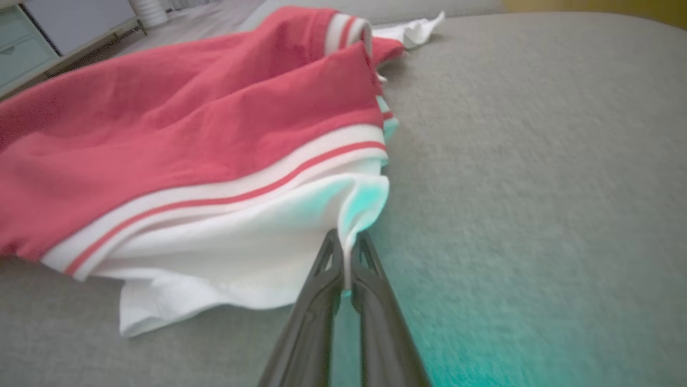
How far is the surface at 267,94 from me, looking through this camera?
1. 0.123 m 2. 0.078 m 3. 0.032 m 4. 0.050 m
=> 1. 0.123 m
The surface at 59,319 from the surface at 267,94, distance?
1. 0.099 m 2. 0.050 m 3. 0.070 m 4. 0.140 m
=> 4. 0.140 m
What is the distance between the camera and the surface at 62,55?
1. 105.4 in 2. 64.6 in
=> 2. 64.6 in
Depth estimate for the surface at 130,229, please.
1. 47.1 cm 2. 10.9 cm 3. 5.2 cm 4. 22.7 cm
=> 2. 10.9 cm
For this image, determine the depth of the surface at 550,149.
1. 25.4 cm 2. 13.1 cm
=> 2. 13.1 cm
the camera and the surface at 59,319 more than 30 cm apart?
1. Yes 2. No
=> 2. No
